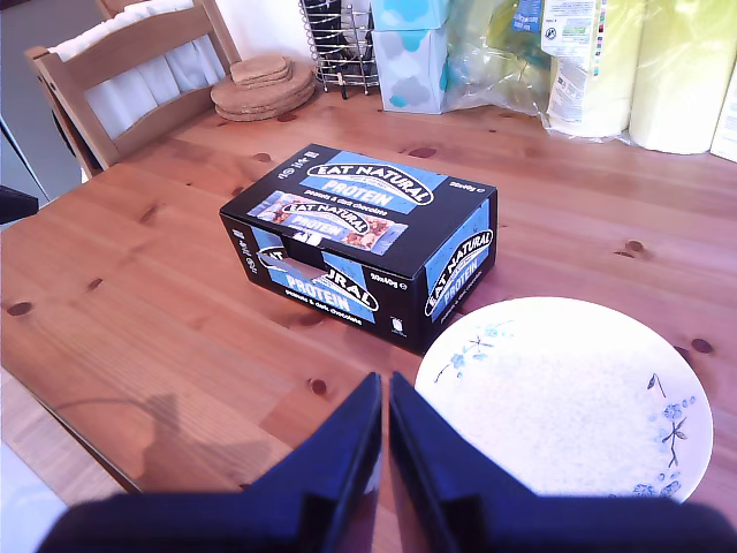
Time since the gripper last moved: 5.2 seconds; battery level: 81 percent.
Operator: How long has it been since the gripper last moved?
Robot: It has been 5.2 seconds since the gripper last moved.
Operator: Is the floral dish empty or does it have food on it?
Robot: It is empty.
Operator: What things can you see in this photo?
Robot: I can see a wooden table, a black and blue snack bar box, a white dish with blue flowers, a wooden chair, patterned blue and white boxes, round mats, a wire rack and some plastic-wrapped items.
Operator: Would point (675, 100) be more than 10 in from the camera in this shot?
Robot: Yes.
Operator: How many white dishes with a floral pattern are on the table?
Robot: There is one white dish with a floral pattern on the table.
